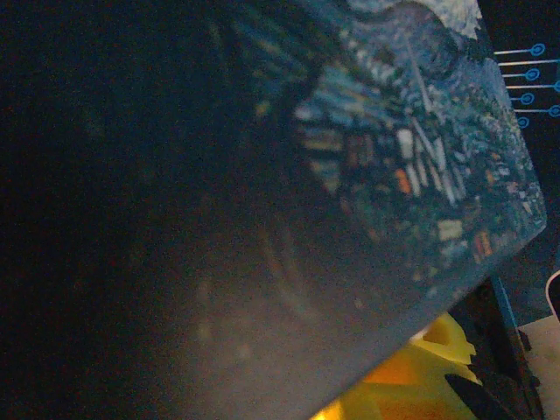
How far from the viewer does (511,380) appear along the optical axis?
112mm

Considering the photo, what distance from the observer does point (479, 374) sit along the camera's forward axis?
0.109 m

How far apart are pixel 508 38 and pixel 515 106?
11.1cm

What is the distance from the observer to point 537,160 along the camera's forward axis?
0.526 metres

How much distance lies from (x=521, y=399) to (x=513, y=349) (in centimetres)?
1.6

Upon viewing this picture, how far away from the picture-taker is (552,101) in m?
0.513

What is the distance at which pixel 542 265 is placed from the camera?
0.529 metres

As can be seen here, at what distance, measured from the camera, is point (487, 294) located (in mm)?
132

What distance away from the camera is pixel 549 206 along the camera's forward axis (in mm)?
521

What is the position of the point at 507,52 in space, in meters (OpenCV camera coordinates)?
(0.367, -0.255, 0.545)

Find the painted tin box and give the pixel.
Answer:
(411, 175)

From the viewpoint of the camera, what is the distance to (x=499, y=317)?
0.127 m

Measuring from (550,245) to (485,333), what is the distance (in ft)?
1.725

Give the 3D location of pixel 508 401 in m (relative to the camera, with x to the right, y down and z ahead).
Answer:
(0.071, 0.060, 0.105)
